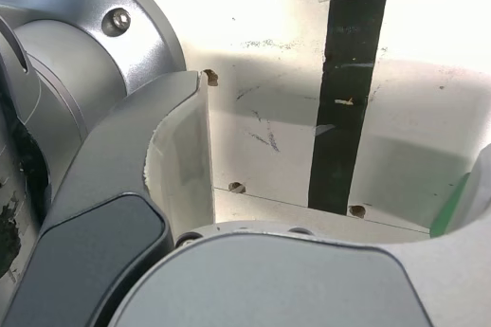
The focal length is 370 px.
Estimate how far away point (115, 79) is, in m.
0.171
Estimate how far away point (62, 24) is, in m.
0.165
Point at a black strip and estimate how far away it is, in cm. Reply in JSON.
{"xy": [357, 53], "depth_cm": 15.3}
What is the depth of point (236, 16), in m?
0.162
